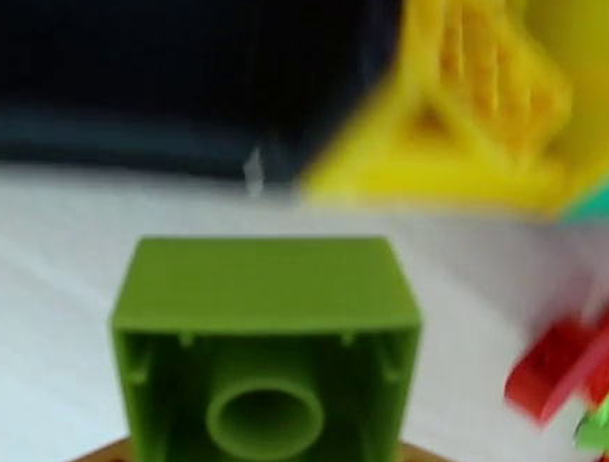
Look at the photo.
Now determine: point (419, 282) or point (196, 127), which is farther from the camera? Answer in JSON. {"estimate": "point (419, 282)"}
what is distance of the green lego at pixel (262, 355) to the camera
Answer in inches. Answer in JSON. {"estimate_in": 2.5}
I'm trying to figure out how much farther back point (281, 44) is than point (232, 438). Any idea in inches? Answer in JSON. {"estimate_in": 4.3}
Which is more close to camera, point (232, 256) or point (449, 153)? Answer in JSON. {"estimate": "point (232, 256)"}
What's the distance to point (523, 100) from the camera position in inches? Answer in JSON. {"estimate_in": 6.7}
